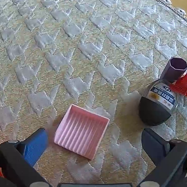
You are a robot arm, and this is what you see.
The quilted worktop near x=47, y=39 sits 251 millimeters from the camera.
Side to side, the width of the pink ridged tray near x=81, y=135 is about 44 millimeters.
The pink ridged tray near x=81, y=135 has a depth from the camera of 178 millimeters.
